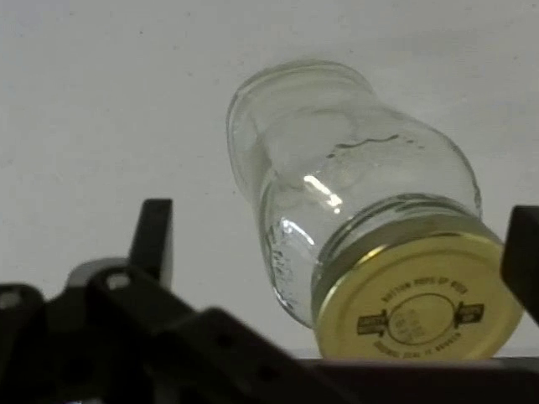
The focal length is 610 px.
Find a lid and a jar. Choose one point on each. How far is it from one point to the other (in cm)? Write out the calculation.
Lid: pixel (415, 301), depth ≈ 18.4 cm
Jar: pixel (381, 249), depth ≈ 17.6 cm
Gap across the image ≈ 2.0 cm
Depth gap = 18.4 − 17.6 = 0.8 cm
Distance = √(gap across the image² + depth gap²) = √(2.0² + 0.8²) = 2.2 cm
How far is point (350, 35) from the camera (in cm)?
33.4
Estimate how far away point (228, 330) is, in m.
0.09
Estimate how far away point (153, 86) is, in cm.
33.1
